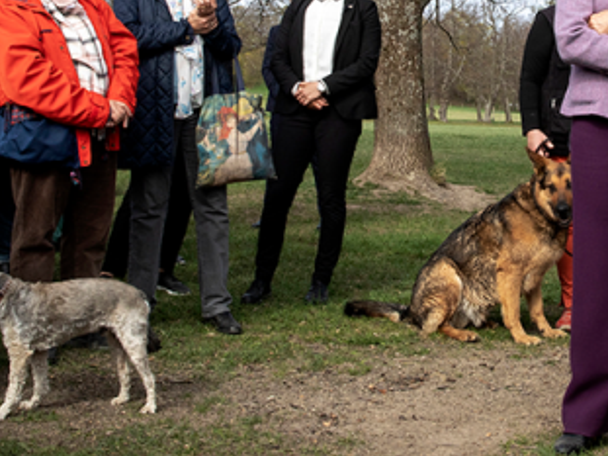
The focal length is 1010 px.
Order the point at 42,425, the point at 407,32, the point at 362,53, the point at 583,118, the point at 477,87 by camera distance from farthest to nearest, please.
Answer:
1. the point at 477,87
2. the point at 407,32
3. the point at 362,53
4. the point at 42,425
5. the point at 583,118

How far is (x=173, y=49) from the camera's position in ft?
20.0

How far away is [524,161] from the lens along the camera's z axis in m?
22.6

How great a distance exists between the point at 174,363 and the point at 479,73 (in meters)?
59.0

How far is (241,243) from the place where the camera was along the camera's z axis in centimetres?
961

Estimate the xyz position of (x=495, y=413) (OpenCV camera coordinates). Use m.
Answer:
(0.88, 0.85, 4.62)

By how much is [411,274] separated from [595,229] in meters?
4.61

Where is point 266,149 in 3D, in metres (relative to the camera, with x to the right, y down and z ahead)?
(-0.22, -0.48, 6.34)

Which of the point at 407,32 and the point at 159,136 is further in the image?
the point at 407,32

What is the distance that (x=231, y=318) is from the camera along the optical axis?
20.6ft

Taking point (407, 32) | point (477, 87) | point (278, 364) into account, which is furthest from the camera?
point (477, 87)

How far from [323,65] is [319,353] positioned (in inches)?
78.4

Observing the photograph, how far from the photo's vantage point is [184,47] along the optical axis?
20.1 ft

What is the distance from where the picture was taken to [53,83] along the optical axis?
527cm

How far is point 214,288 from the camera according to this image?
6352 mm

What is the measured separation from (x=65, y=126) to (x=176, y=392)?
1451mm

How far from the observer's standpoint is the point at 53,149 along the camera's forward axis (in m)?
5.34

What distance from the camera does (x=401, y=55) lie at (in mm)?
14018

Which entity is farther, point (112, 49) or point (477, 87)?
point (477, 87)

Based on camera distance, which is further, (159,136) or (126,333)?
(159,136)

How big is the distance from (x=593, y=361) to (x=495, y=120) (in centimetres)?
6911

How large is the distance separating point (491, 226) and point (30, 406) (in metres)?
2.75

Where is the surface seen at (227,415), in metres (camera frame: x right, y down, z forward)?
(-0.32, 0.82, 4.68)
